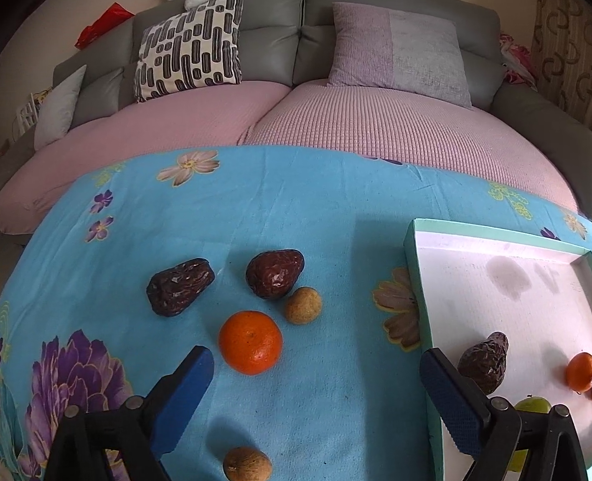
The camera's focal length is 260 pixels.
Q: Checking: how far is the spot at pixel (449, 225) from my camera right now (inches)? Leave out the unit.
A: 7.2
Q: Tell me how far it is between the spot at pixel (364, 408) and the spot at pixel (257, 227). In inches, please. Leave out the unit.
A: 6.6
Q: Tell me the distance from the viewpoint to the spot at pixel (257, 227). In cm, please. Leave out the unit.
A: 22.5
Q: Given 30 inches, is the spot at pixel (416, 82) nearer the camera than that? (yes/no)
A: yes
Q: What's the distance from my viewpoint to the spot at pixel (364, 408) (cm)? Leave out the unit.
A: 12.1
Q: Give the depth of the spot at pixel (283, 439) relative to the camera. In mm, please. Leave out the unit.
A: 111
